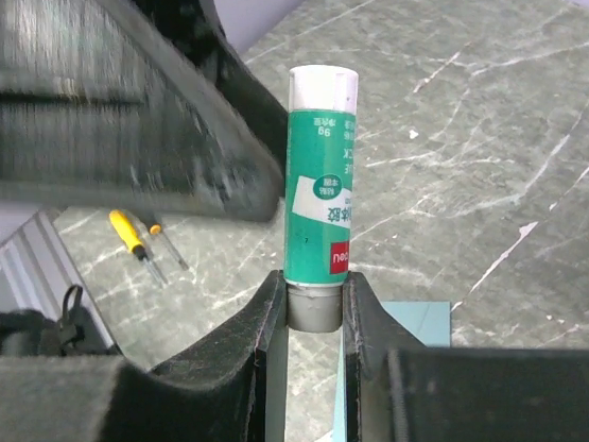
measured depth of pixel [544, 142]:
48.4 cm.
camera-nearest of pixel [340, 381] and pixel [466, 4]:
Pixel [340, 381].
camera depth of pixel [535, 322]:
41.1 cm.
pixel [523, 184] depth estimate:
47.3 cm.
